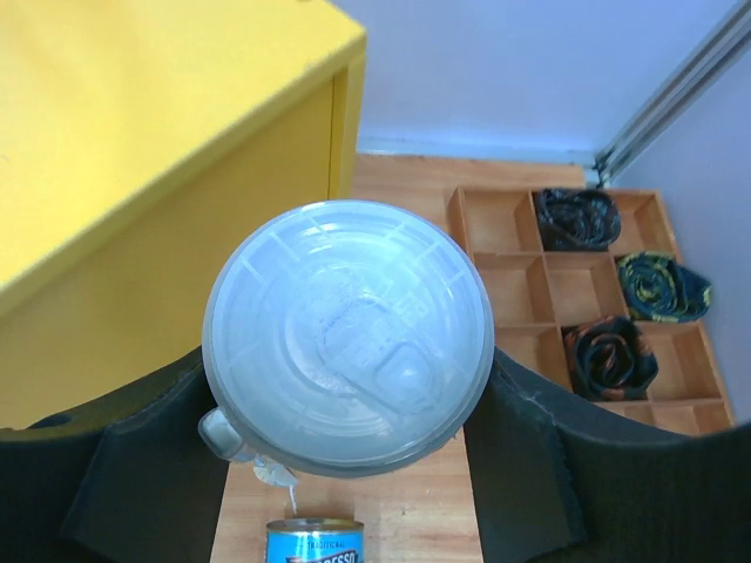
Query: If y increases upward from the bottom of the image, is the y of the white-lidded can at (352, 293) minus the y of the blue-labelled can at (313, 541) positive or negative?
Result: positive
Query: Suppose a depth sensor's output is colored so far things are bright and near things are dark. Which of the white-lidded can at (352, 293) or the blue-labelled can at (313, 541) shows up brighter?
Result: the blue-labelled can
